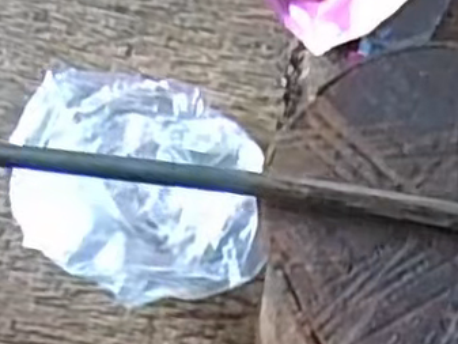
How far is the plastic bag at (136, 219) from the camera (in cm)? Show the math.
Edge pixels: (9, 170), (260, 170)
Actual span: about 17.2 cm
Apparent span = 260 - 9 = 251 px
Focal length: about 890 px
Depth = focal length * actual span / apparent span = 890 * 17.2 / 251 = 61.0 cm
